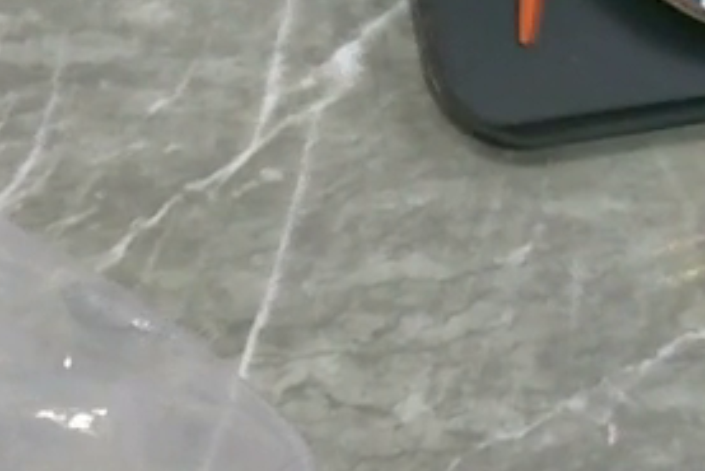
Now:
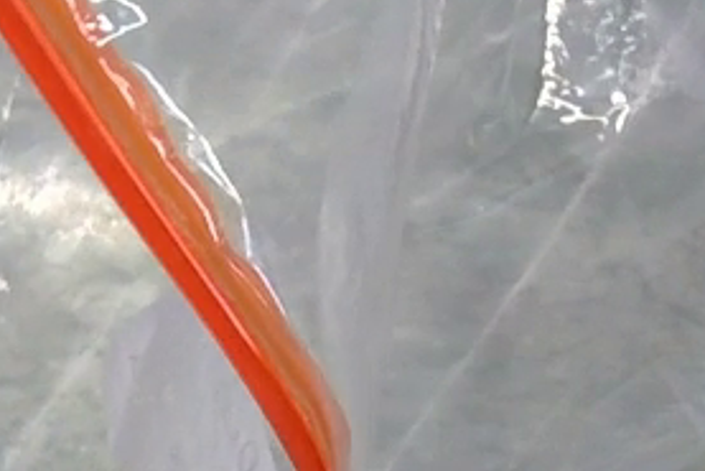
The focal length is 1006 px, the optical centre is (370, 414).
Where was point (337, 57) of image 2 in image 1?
[12, 271]
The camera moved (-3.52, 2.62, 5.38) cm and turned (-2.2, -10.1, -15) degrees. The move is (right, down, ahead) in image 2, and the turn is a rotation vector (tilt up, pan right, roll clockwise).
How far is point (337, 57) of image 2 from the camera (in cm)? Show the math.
In image 1: (12, 271)
Lens distortion: small
With the camera's turn undone = (12, 271) rotated by (2.2, 10.1, 15) degrees = (250, 176)
Disparity in y = 176 - 57 = 119 px
Pixels from centre = 176 - 414 = -238 px
Depth = (focal length * move down - pixels from centre * move ahead) / disparity = (1006 * 2.62 - (-238) * 5.38) / 119 = (2635.72 - (-1280.44)) / 119 = 3916.16 / 119 = 32.9 cm
